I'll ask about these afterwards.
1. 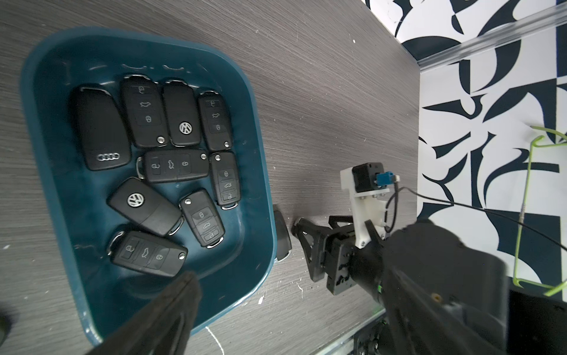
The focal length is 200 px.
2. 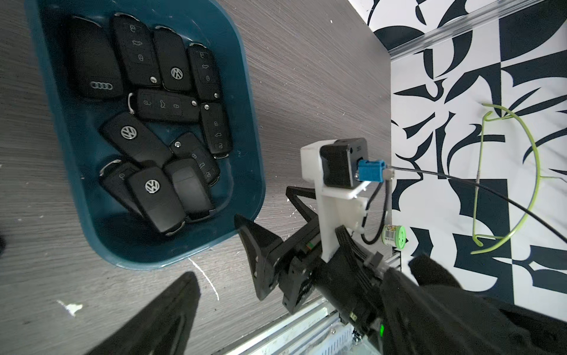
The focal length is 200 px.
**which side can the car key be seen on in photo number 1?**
left

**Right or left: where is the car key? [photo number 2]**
left

